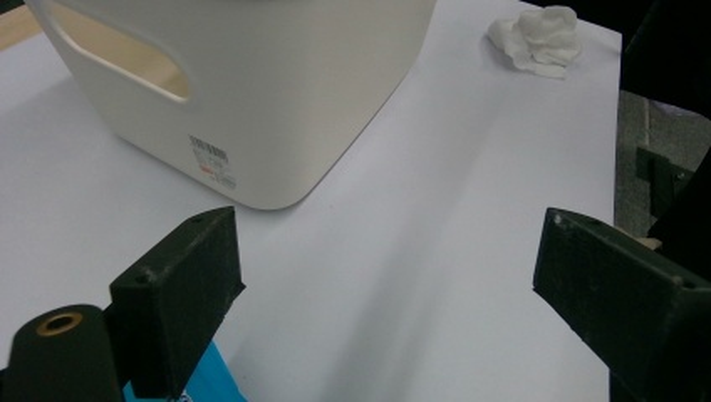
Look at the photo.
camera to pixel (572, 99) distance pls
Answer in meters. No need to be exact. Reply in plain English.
0.36 metres.
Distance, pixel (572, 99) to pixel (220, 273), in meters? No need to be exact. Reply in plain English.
Around 0.38 metres, point to point.
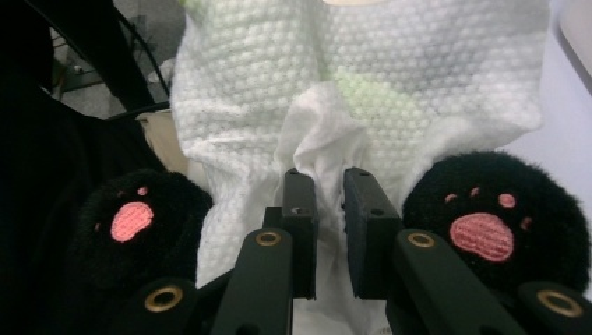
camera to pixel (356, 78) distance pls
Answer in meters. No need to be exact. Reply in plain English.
0.15 metres.
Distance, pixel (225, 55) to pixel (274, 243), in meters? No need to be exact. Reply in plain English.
Around 0.09 metres, point to point.
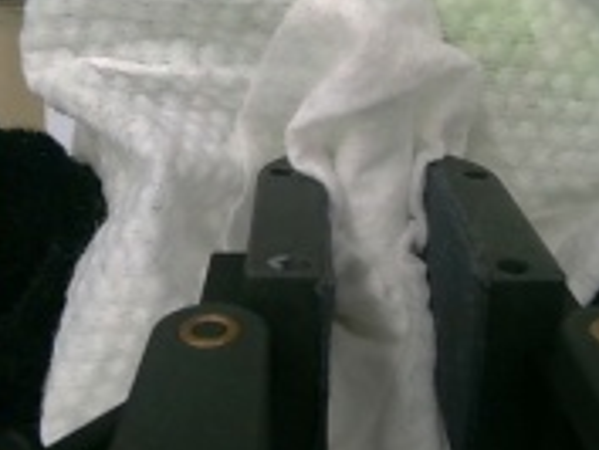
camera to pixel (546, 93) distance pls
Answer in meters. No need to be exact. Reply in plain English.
0.14 metres.
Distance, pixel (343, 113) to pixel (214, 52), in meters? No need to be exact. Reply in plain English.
Around 0.04 metres, point to point.
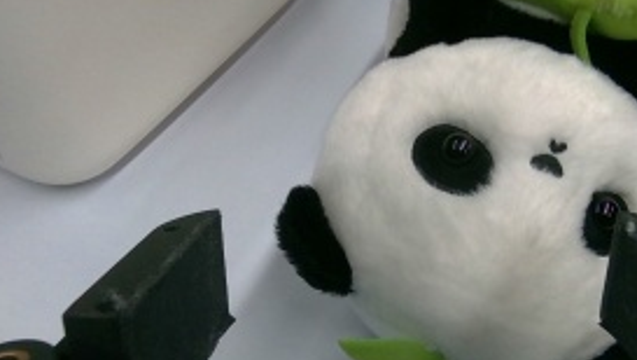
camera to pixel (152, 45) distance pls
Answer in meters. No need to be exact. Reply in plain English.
0.27 metres.
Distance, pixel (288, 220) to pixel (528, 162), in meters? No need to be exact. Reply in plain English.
Around 0.08 metres, point to point.
